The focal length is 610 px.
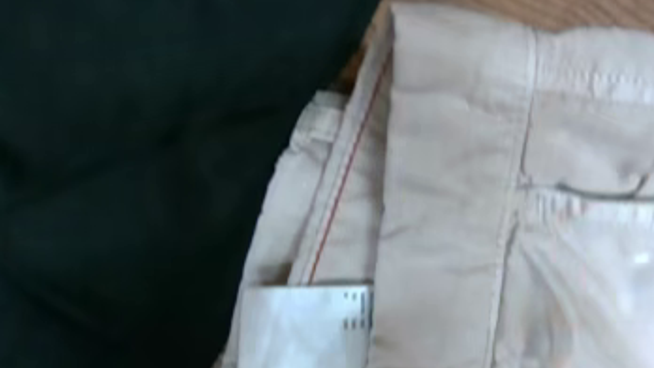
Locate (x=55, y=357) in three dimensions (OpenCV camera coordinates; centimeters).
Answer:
(-9.2, 6.0, 21.1)

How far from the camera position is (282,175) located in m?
0.215

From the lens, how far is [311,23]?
0.703 feet

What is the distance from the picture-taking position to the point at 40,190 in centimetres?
21.2

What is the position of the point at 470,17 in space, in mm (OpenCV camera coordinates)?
(51, -58, 217)

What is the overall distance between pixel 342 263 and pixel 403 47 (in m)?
0.077

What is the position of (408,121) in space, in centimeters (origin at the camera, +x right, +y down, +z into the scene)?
(2.9, -2.1, 21.2)

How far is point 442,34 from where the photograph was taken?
0.704ft

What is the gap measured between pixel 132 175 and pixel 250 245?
4.5 centimetres

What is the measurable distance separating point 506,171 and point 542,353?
0.214 feet

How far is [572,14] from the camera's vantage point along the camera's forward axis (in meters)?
0.222

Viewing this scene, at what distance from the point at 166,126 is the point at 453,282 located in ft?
0.364

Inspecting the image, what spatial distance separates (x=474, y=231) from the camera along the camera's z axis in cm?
20.9

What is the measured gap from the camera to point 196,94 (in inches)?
8.37

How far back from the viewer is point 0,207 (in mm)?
213

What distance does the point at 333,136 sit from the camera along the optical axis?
0.217m

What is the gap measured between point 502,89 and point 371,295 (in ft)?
0.281

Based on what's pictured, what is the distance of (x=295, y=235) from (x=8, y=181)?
0.097m
